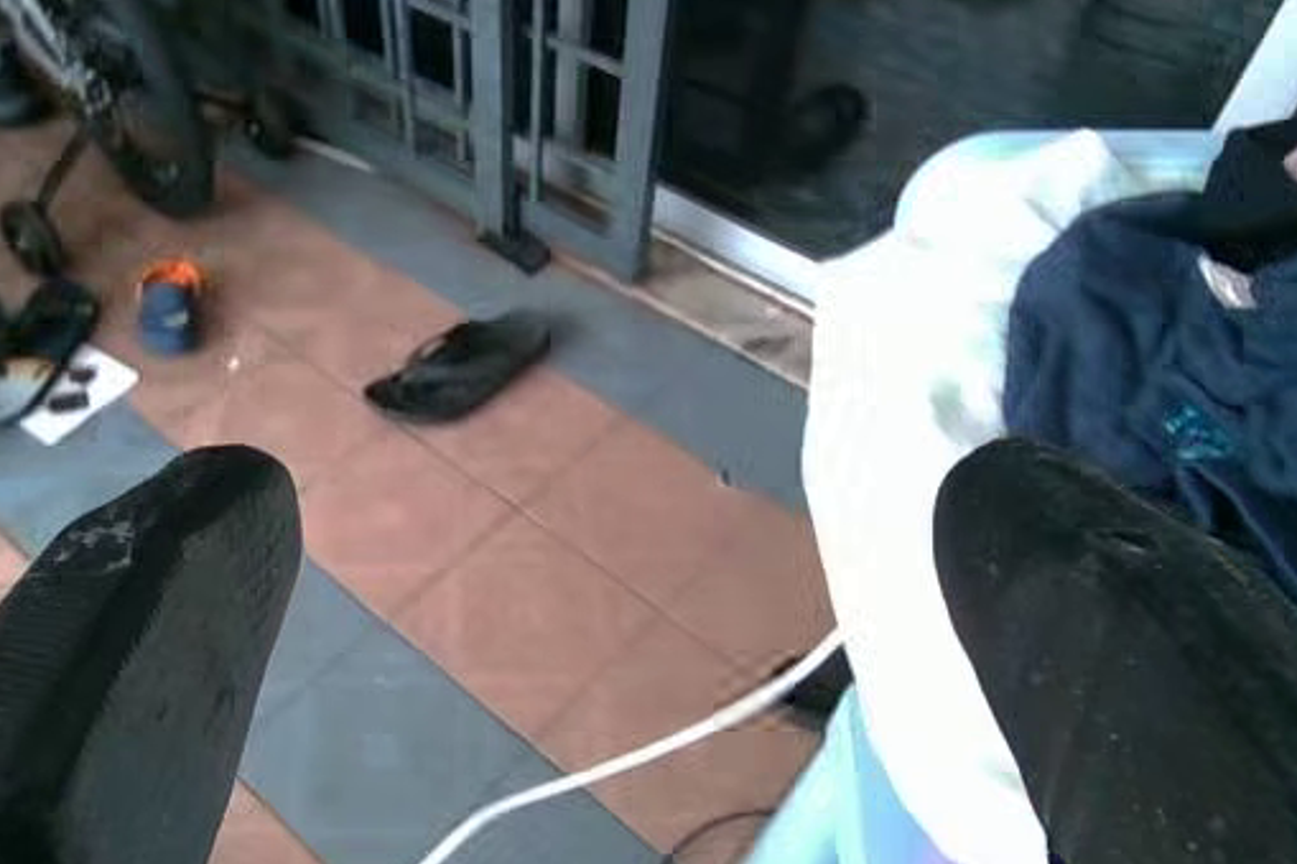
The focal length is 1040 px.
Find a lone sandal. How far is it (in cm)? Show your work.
Position in the image: (462, 368)
Edges: (444, 332), (490, 400)
Apparent size = √((490 − 444)² + (400 − 332)²) = 82 px
Actual size ≈ 10.0 cm
Distance from the camera = focal length × actual size / apparent size = 1040 × 10.0 / 82 = 126.8 cm
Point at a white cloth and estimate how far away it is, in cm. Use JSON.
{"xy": [893, 549], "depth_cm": 31.3}
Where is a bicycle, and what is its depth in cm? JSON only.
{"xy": [39, 14], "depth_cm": 123.9}
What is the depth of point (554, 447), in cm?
115.1
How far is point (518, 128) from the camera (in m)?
1.31
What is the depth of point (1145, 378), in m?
0.31
